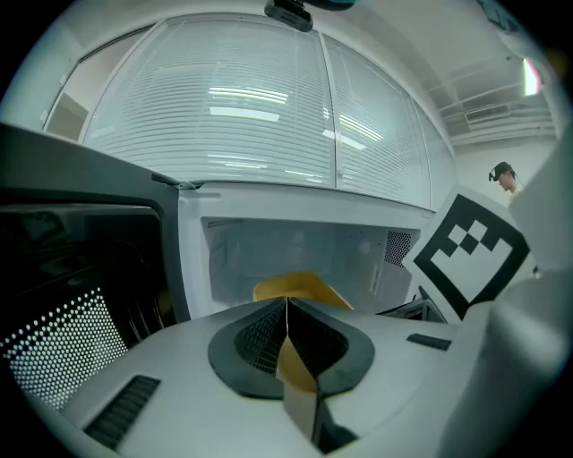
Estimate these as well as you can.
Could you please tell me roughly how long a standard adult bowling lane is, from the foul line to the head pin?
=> About 18 metres (60 feet)
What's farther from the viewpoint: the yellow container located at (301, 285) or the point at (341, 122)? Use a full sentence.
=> Of the yellow container located at (301, 285) and the point at (341, 122), the one farther from the camera is the point at (341, 122).
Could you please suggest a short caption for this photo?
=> Gripper facing an open microwave
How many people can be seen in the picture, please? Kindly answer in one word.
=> One
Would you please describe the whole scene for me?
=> A wide-angle view looks past a gripper into what appears to be an open microwave with a white interior, with a yellow object near its opening. A black-and-white square marker is on the right, and behind everything are large windows or glass panels with closed blinds. A person with something dark on their head is partly visible at the far right.
